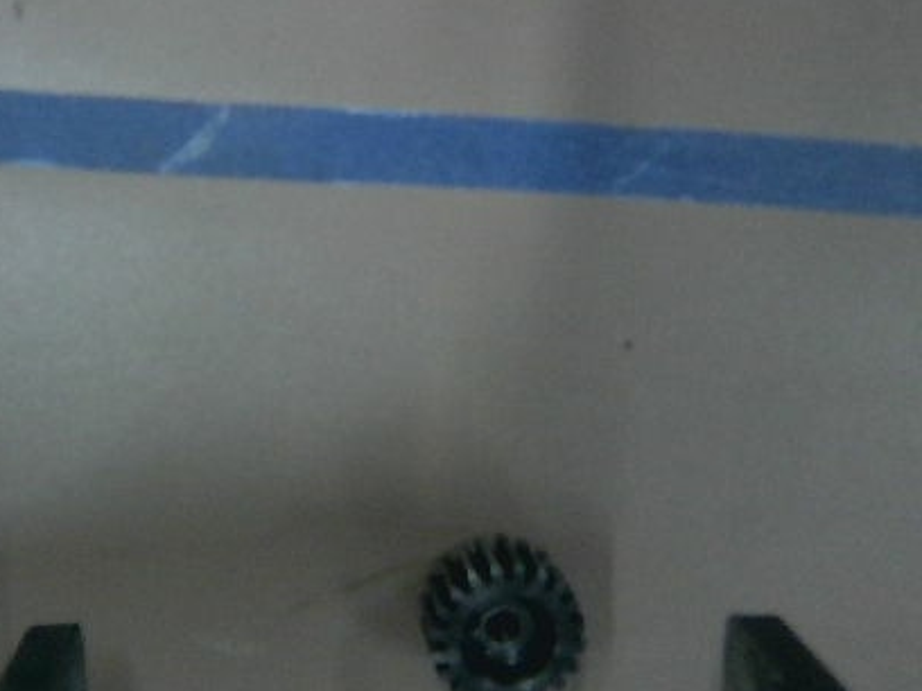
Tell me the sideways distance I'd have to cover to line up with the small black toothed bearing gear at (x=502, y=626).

Right by 0.014 m.

